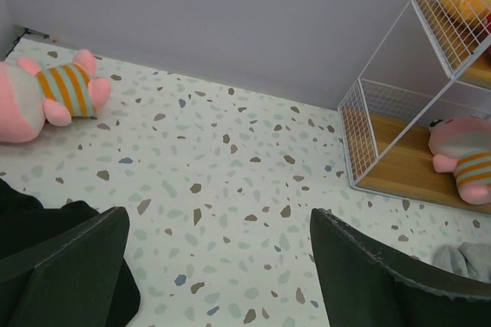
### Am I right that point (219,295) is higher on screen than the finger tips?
No.

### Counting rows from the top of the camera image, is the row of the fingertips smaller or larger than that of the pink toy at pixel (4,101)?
Larger.

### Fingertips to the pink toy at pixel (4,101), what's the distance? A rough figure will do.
39 cm.

